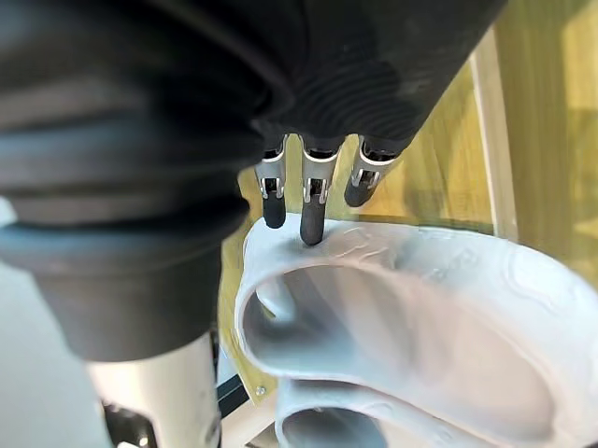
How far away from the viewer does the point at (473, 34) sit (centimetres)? About 5.4 cm from the camera.
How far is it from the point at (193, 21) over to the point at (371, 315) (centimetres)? Best guess: 15.1 cm.
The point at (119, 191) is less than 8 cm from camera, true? yep
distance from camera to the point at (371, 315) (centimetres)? The point at (371, 315) sits about 15.6 cm away.
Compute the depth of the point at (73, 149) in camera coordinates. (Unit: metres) Maybe 0.038 m.
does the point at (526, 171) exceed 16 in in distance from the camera nope
